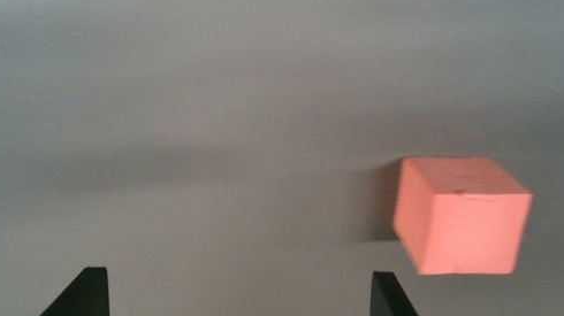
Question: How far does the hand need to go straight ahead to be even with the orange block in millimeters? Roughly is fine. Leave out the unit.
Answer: 110

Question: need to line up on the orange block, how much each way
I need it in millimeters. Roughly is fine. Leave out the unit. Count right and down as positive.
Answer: [+129, -3]

